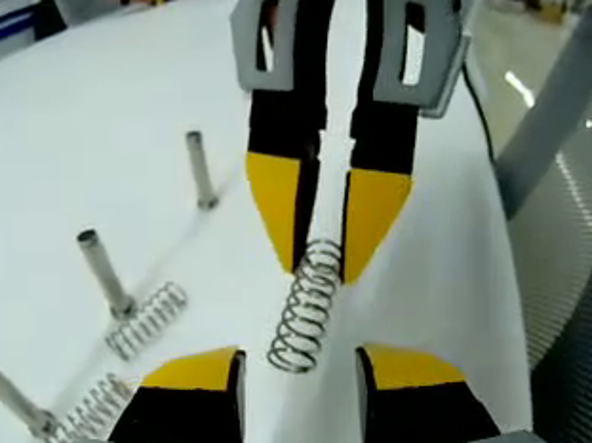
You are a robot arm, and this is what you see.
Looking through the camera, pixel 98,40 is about 82.7 cm away.
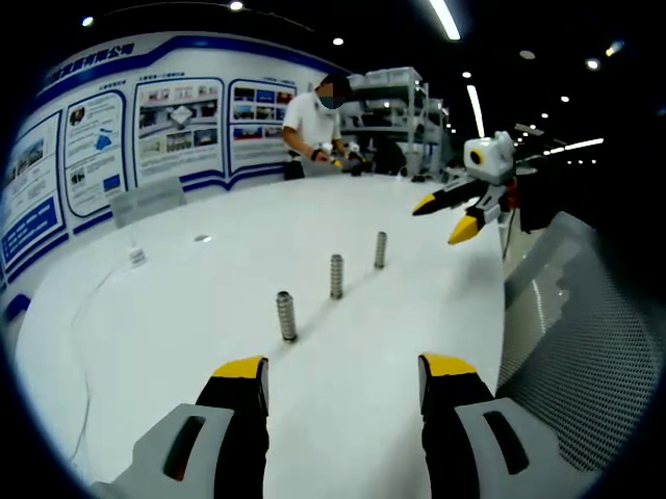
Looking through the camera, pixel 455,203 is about 31.0 cm away.
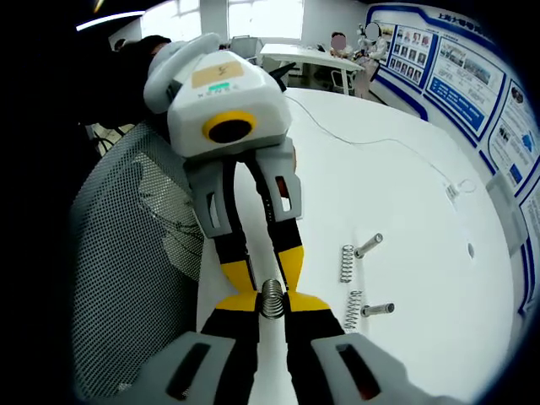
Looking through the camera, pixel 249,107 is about 7.3 cm away.
